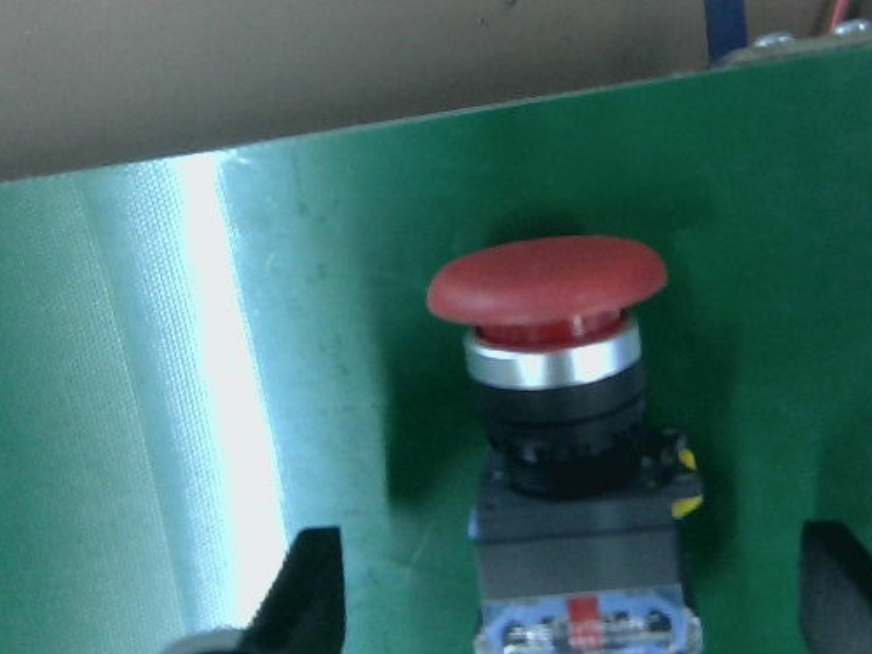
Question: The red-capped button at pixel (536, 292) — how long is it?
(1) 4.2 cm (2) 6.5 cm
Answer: 1

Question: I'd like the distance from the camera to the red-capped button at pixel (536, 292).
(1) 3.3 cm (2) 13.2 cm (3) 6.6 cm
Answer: 2

